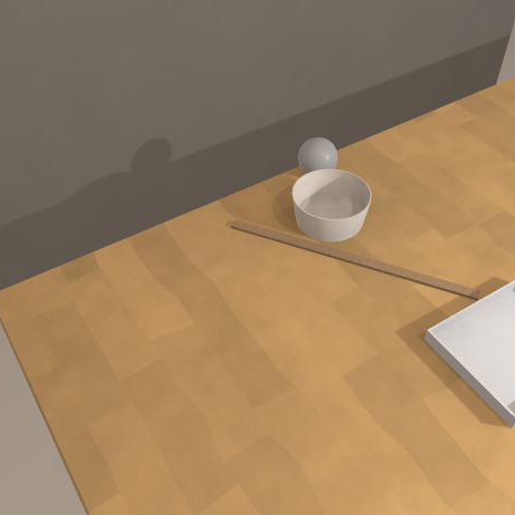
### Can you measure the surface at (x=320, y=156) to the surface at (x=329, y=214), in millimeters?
65

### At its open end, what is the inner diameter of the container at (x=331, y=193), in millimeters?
76

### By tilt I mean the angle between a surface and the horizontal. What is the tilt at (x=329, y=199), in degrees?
0

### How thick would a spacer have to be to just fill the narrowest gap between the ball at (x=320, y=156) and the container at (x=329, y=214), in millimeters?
15

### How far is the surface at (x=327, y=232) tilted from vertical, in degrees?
9

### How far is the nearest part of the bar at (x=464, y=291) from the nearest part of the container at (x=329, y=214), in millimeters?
7

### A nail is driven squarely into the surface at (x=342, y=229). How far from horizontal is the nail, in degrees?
9

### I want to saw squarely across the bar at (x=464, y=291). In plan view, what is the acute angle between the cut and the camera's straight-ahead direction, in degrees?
24

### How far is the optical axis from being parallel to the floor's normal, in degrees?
44

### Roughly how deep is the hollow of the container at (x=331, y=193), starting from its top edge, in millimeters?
28

